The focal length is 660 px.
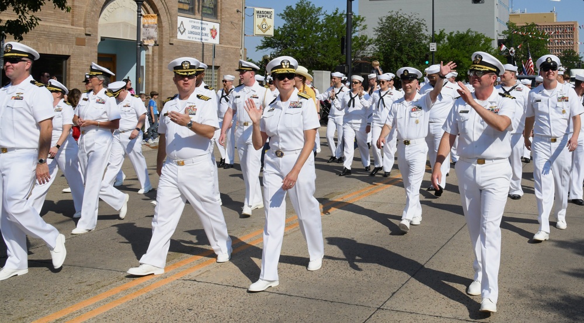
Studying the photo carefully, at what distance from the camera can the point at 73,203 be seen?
10.5 metres

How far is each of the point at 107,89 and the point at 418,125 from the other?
4236mm

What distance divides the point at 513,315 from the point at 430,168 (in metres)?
9.90

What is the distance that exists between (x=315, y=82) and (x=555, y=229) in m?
23.3

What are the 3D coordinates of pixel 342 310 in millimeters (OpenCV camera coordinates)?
(414, 1219, 5391)

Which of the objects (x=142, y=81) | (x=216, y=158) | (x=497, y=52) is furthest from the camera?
(x=497, y=52)

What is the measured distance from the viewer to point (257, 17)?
34531 millimetres

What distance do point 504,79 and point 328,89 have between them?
6.13m

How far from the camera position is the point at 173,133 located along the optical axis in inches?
254

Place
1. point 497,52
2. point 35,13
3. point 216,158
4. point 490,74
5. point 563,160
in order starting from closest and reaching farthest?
1. point 490,74
2. point 563,160
3. point 216,158
4. point 35,13
5. point 497,52

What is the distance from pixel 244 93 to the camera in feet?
34.4

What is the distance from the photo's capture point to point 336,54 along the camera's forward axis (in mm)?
54188

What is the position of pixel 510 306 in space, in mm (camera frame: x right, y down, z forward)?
(1825, 1214, 5500)

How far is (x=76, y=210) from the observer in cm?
961

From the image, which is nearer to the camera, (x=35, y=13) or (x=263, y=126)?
(x=263, y=126)

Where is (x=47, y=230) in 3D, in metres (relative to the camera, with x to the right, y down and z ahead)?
(-2.40, 0.67, 6.46)

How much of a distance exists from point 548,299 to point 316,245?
7.16ft

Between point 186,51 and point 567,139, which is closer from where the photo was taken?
point 567,139

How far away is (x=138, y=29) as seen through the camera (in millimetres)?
22562

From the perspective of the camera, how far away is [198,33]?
3091cm

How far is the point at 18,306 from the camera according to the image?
554cm

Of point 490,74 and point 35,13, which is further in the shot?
point 35,13

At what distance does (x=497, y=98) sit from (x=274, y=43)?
173 feet
